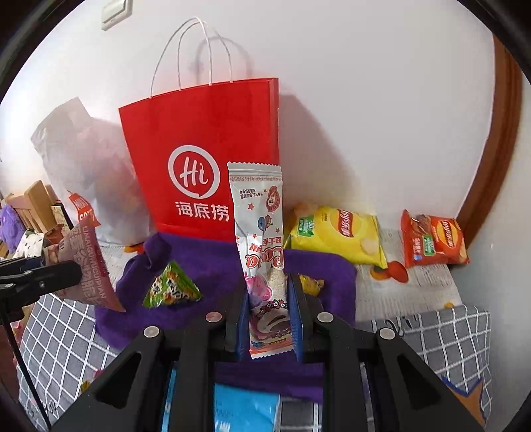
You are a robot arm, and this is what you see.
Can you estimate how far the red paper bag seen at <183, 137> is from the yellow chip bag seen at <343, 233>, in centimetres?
28.6cm
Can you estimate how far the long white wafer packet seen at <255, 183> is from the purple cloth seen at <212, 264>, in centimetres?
26.2cm
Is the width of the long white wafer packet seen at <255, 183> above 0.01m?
Yes
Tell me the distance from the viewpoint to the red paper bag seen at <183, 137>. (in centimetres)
22.6cm
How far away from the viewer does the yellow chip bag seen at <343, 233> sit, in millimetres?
331mm
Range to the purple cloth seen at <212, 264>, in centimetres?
32.5cm
